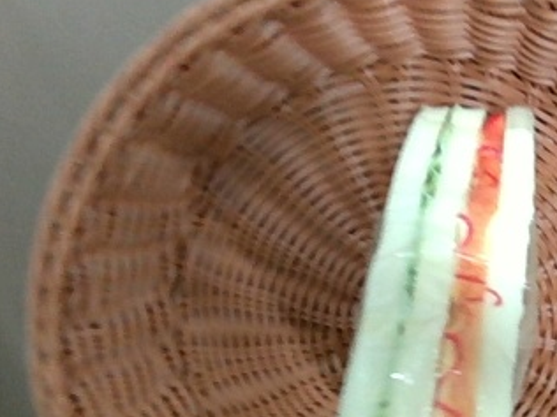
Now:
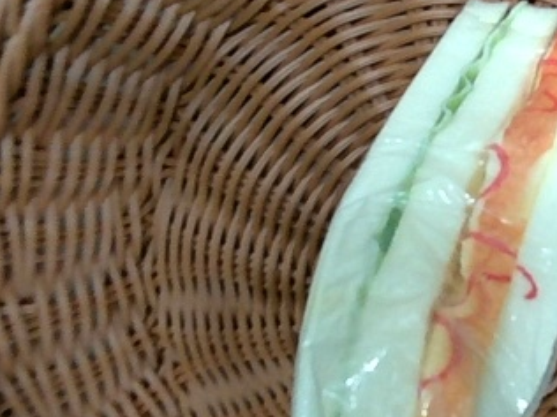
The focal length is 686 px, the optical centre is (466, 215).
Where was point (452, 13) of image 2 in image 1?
[411, 116]
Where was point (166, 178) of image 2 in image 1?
[195, 232]
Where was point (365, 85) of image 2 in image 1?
[349, 166]
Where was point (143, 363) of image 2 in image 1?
[173, 374]
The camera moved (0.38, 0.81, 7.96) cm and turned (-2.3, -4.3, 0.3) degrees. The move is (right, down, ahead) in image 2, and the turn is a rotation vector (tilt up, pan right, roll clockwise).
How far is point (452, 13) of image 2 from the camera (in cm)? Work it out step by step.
Match in image 1: (411, 116)
Lens distortion: small
Without the rotation = (411, 116) rotated by (2.3, 4.3, -0.3) degrees = (462, 88)
Parallax in y = 88 − 13 = 75 px
Pixels from centre = 88 − 215 = -127 px
Depth = (focal length × move down − pixels from centre × move ahead) ÷ parallax = (686 × 0.81 − (-127) × 7.96) ÷ 75 = (555.66 − (-1010.92)) ÷ 75 = 1566.58 ÷ 75 = 20.9 cm
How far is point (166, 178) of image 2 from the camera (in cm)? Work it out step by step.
Match in image 1: (195, 232)
Lens distortion: small
Without the rotation = (195, 232) rotated by (2.3, 4.3, -0.3) degrees = (253, 206)
Parallax in x = 253 − 166 = 87 px
Pixels from centre = 253 − 466 = -213 px
Depth = (focal length × move right − pixels from centre × move ahead) ÷ parallax = (686 × 0.38 − (-213) × 7.96) ÷ 87 = (260.68 − (-1695.48)) ÷ 87 = 1956.16 ÷ 87 = 22.5 cm
